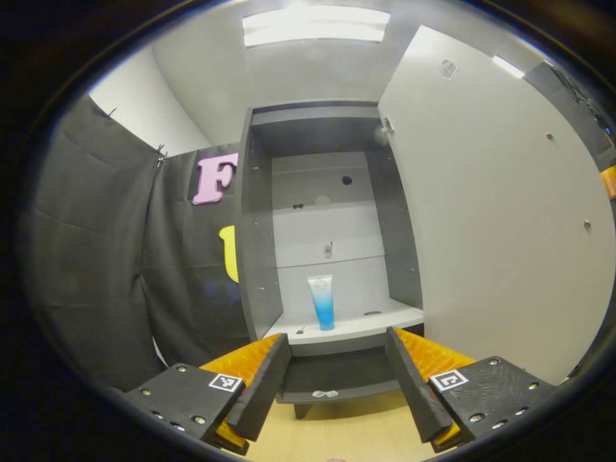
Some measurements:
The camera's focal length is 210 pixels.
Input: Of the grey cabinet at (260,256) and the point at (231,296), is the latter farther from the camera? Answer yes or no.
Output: yes
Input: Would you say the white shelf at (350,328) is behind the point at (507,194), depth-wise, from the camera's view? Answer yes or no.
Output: yes
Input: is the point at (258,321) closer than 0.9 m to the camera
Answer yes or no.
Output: yes
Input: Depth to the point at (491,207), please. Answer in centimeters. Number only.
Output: 17.5
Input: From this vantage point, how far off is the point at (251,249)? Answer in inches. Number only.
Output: 17.9
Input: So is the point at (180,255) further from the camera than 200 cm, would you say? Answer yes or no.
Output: no
